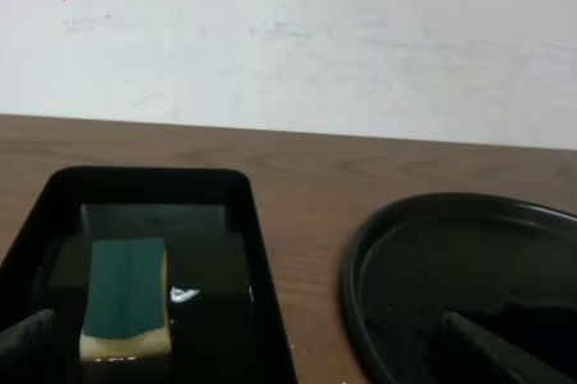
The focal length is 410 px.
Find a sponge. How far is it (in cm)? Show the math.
Position in the image: (125, 328)
Endpoints: (87, 301), (166, 297)
Size in the image = sqrt((166 - 87)^2 + (301 - 297)^2) = 79 px
Real size: about 5.3 cm
Distance from the camera = focal length * real size / size in the image = 410 * 5.3 / 79 = 27.5 cm
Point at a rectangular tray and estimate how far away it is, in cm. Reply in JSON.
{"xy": [187, 206], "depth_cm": 43.0}
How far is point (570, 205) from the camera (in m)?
0.501
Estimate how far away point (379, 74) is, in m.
0.578
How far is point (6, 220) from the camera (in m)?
0.387
